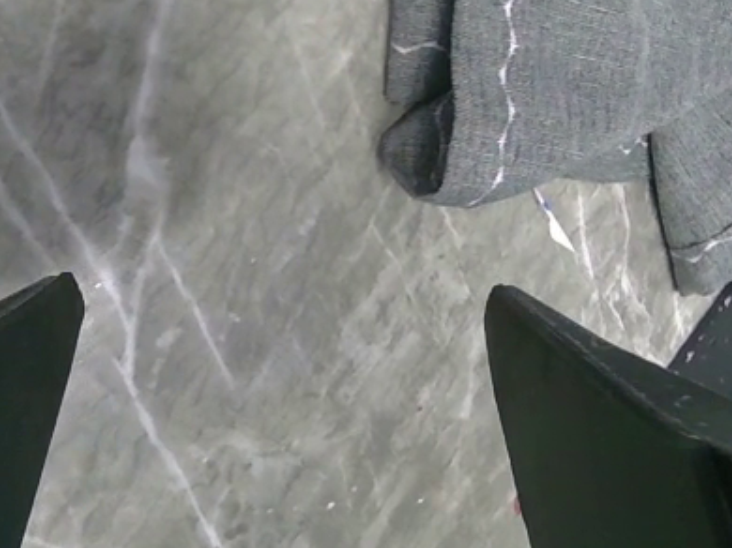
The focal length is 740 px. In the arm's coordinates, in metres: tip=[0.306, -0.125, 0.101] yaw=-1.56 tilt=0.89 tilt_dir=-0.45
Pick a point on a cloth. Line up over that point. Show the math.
Cloth: at (625, 4)
Spot straight below the gripper: (151, 240)
Error right in the picture ≈ 0.159 m
Error up in the picture ≈ 0.081 m
Picture right, in the arm's axes = (cos(yaw), sin(yaw)) = (cos(-1.56), sin(-1.56)) = (0.011, -1.000)
Picture up, in the arm's axes = (-sin(yaw), cos(yaw)) = (1.000, 0.011)
Move = error right × picture right + error up × picture up = 0.159 × (0.011, -1.000) + 0.081 × (1.000, 0.011) = (0.083, -0.158) m
Goal = tip + move = (0.306, -0.125) + (0.083, -0.158) = (0.389, -0.283) m
Length of the move = √(0.083² + (-0.158)²) = 0.178 m
Lined up before moving (within 0.02 m)? 0.178 ≥ 0.02, so no
